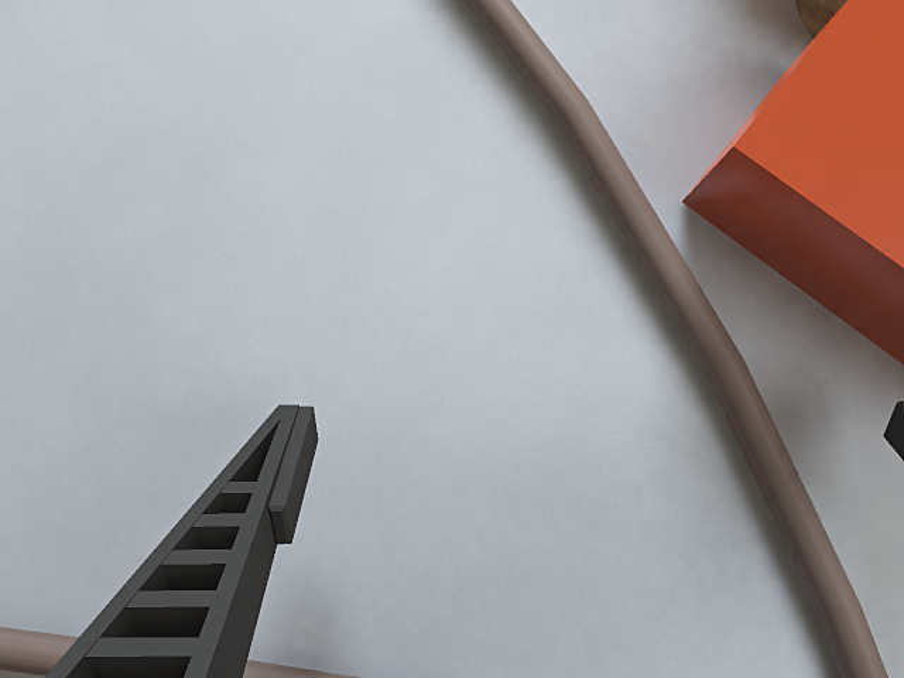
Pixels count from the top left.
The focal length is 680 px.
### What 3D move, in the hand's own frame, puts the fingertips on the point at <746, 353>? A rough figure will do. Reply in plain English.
30 millimeters to the right, 0 millimeters up and 19 millimeters forward to get there.

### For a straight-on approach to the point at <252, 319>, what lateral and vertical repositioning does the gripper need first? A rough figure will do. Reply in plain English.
Just 62 millimeters to the left and 2 millimeters up.

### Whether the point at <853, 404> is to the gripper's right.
yes

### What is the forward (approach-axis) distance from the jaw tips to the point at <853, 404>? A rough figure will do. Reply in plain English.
12 millimeters ahead.

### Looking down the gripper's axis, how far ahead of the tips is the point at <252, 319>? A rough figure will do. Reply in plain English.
Roughly 28 millimeters ahead of the tips.

